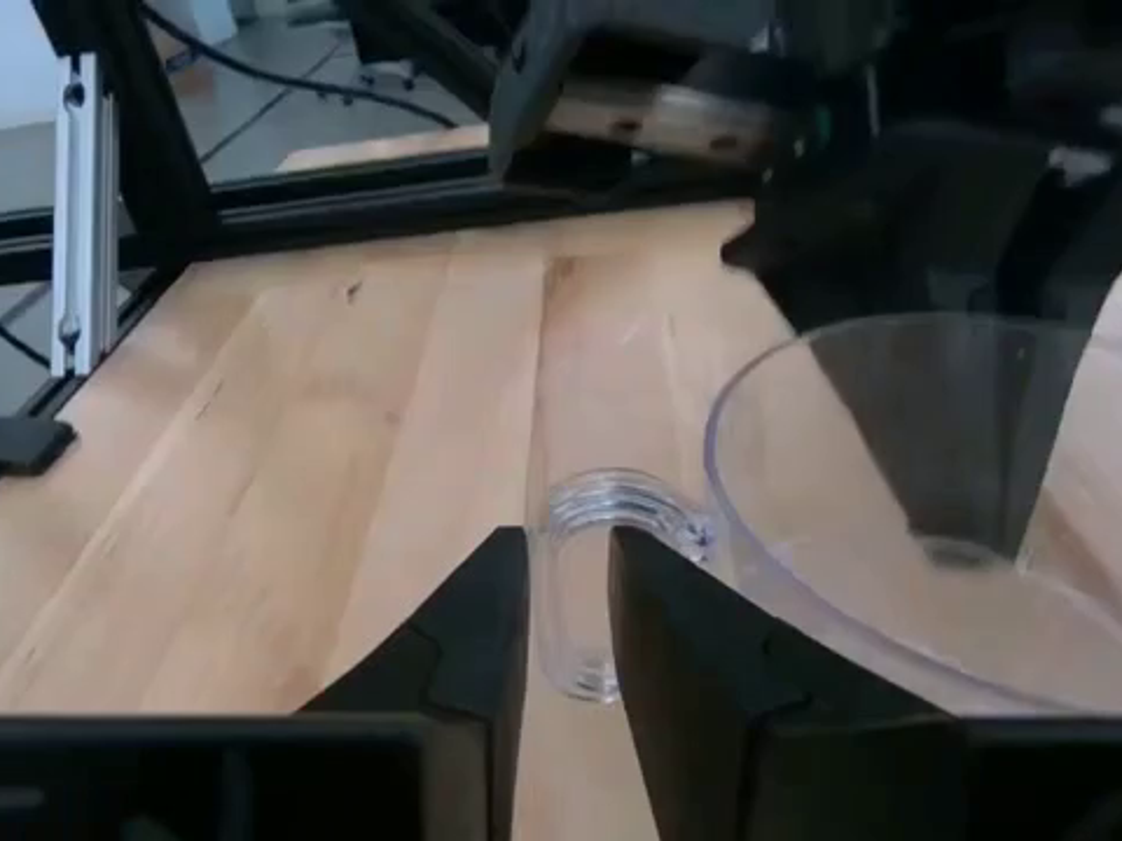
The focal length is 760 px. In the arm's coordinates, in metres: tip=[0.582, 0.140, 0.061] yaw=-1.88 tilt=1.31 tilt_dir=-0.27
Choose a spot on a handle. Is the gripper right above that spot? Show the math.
Handle: at (601, 498)
Spot straight below the gripper: (609, 797)
Gap right in the image ≈ 0.007 m
Gap up in the image ≈ 0.084 m
Image right, in the arm's axes = (cos(yaw), sin(yaw)) = (cos(-1.88), sin(-1.88)) = (-0.304, -0.953)
Image up, in the arm's axes = (-sin(yaw), cos(yaw)) = (0.953, -0.304)
Move = gap right × image right + gap up × image up = 0.007 × (-0.304, -0.953) + 0.084 × (0.953, -0.304) = (0.078, -0.032) m
Target = tip + move = (0.582, 0.140) + (0.078, -0.032) = (0.660, 0.108) m
Length of the move = √(0.078² + (-0.032)²) = 0.084 m
Lined up (within 0.02 m)? 0.084 ≥ 0.02, so no
